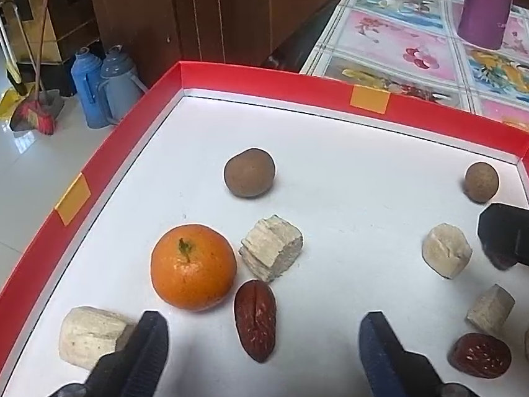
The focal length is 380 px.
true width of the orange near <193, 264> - 3 cm
